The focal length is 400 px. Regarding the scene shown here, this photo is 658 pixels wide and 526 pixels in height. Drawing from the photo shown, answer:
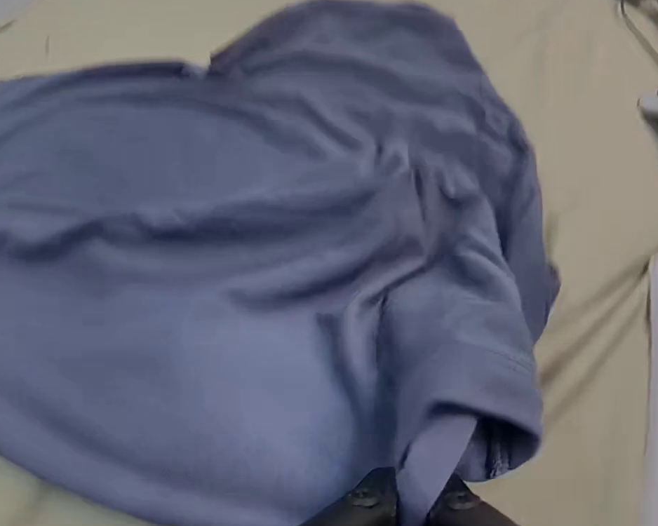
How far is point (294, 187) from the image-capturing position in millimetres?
197

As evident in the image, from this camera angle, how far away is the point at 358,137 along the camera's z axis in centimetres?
21.7

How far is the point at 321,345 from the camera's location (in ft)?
0.523

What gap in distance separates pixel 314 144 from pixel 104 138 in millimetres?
162

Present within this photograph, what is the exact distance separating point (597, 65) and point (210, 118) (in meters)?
0.344

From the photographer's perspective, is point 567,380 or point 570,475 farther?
point 567,380

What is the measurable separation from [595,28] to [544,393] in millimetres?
435

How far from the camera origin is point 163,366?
0.159 meters

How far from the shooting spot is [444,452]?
93 millimetres

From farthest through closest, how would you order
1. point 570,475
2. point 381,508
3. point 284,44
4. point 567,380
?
1. point 284,44
2. point 567,380
3. point 570,475
4. point 381,508

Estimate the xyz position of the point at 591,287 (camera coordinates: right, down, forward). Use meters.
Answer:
(0.138, 0.011, 0.178)

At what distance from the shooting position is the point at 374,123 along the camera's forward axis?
0.226m

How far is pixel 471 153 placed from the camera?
0.679ft

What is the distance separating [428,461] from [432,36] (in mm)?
300

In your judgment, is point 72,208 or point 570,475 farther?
point 72,208

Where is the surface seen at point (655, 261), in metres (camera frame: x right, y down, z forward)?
(0.191, -0.005, 0.181)

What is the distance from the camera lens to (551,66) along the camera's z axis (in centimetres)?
28.8

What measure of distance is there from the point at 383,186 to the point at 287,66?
0.137 metres

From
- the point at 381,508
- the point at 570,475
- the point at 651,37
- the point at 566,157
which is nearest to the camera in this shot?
the point at 381,508

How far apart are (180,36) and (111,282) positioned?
0.279 meters

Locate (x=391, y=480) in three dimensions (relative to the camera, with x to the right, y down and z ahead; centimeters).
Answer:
(1.4, 5.6, 9.1)

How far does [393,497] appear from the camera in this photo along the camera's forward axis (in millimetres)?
83
